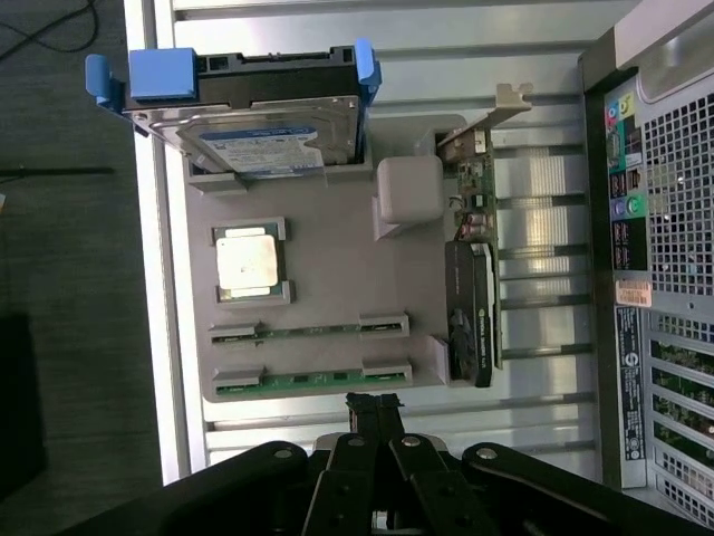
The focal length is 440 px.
Let me know the depth of the surface at (234, 335). Tell me briefly.
About 31.5 cm from the camera.
Which is further off, the surface at (561, 287) or the surface at (41, 246)? Answer in a sentence.
It would be the surface at (41, 246).
Seen from the camera, which is farther off, the surface at (55, 478) or the surface at (550, 202)? Answer in a sentence.
The surface at (55, 478) sits farther back.
